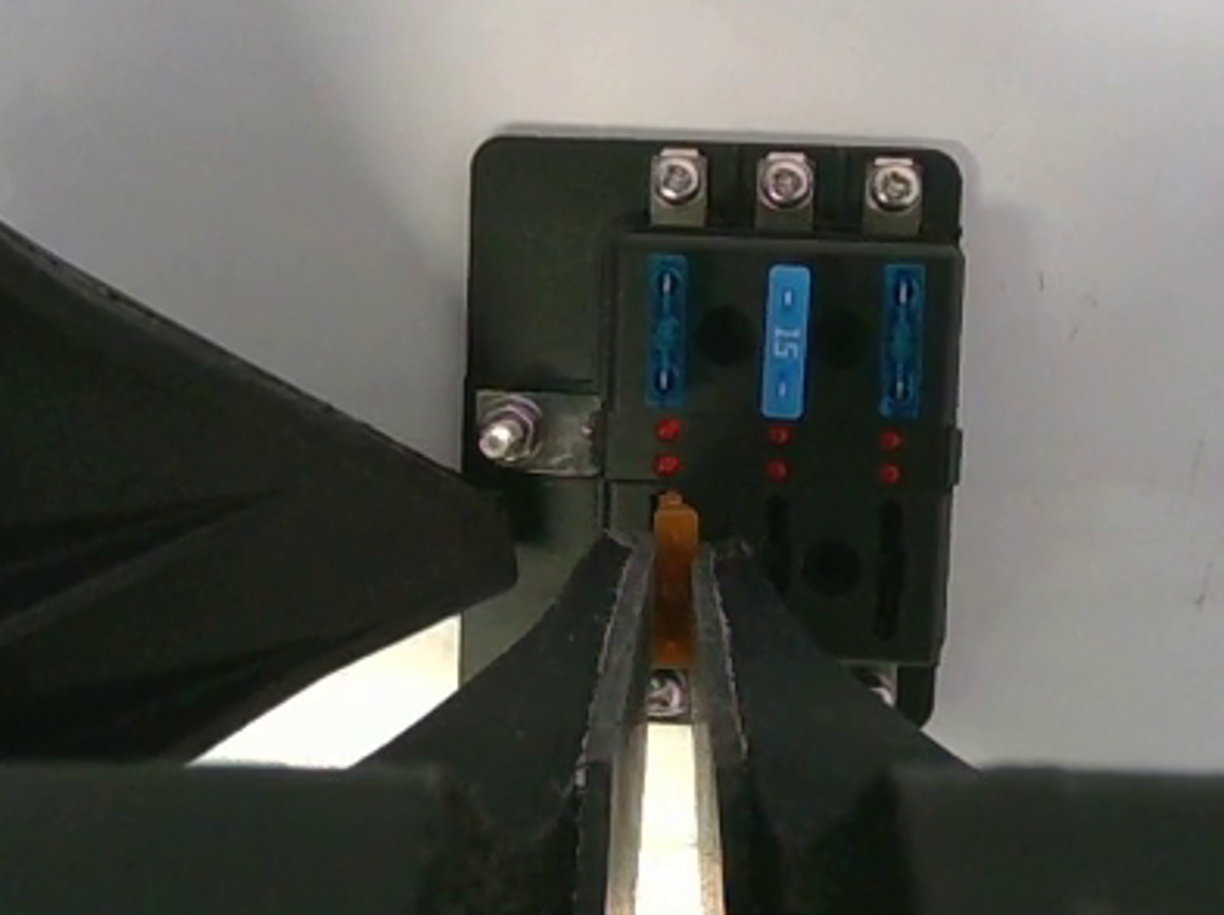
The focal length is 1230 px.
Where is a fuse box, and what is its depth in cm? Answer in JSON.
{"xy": [764, 424], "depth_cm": 16.5}
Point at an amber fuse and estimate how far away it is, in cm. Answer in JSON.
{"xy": [680, 524], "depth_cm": 14.9}
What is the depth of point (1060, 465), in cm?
18.0
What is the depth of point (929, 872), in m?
0.037
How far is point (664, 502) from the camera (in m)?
0.160
